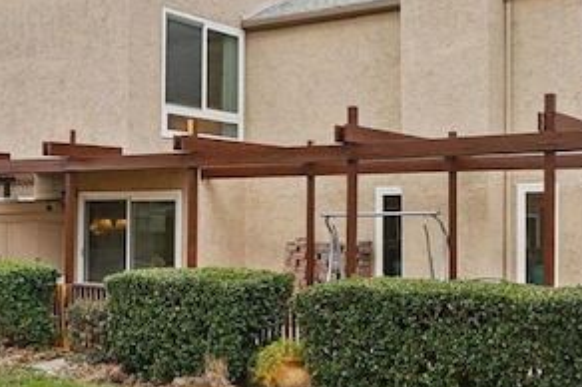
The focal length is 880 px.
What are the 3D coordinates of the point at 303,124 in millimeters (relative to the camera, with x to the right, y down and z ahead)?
(227, -1144, 14628)

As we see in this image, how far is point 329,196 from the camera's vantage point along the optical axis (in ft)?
46.2

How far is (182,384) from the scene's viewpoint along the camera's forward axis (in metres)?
8.92

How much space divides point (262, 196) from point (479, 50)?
4.38 metres

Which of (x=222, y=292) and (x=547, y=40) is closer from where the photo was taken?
(x=222, y=292)

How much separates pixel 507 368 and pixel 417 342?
83 centimetres

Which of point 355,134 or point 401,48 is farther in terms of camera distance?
point 401,48

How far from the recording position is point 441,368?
7382 mm

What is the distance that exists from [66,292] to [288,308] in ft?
12.0

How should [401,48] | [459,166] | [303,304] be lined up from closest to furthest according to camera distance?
1. [303,304]
2. [459,166]
3. [401,48]

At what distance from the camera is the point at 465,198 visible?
487 inches

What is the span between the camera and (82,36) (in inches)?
561

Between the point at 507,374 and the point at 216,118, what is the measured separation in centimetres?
896

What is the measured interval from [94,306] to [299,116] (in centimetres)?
548

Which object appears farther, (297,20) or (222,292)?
(297,20)

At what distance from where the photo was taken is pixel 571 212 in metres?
11.9

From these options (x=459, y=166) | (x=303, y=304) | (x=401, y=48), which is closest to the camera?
(x=303, y=304)

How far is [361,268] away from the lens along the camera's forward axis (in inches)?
524

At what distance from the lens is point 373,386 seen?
7.76 metres

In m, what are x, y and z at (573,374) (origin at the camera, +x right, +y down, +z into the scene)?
(2.19, 1.40, 6.71)

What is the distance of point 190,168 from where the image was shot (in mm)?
11466

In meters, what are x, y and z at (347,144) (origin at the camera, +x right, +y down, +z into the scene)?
(0.63, -0.54, 9.62)

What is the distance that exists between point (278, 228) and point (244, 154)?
3.41 metres
